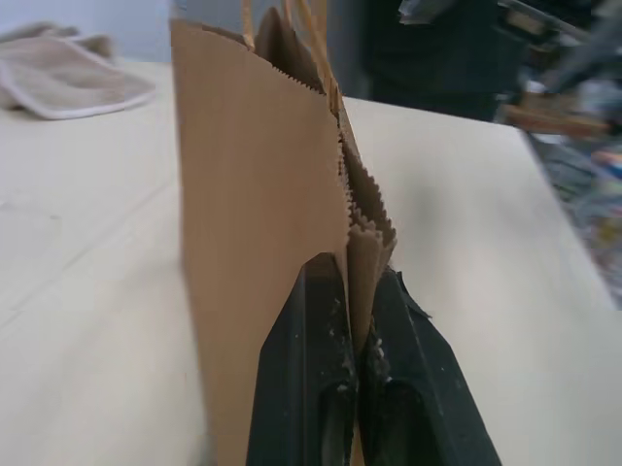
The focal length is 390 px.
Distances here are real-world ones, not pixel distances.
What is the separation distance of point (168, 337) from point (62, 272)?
0.095 meters

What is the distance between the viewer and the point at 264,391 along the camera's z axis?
59mm

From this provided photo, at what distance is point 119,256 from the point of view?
0.900ft

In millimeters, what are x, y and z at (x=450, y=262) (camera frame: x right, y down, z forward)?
(113, 22, 310)

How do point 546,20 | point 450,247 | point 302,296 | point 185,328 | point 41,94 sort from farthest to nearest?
point 41,94 > point 450,247 > point 185,328 > point 546,20 > point 302,296

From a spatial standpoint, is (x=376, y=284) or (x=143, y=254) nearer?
(x=376, y=284)

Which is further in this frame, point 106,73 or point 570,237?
point 106,73

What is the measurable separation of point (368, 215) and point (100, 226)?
0.283m

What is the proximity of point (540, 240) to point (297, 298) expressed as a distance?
1.169 ft

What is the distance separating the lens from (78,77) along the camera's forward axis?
0.504 m

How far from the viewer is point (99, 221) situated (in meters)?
0.303

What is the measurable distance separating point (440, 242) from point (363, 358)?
0.286 meters

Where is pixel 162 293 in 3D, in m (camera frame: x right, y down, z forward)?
(-0.097, 0.038, 0.252)

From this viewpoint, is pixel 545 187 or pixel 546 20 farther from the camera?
pixel 545 187

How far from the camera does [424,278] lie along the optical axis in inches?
11.49

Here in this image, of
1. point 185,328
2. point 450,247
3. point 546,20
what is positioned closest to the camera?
point 546,20

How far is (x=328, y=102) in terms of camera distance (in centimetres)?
8.4

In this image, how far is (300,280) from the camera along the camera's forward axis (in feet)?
0.237

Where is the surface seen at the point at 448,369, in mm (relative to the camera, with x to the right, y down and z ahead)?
(22, 21, 61)

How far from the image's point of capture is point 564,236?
1.196 feet

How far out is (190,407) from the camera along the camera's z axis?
19.1 centimetres

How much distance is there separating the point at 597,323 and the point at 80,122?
54.4 centimetres
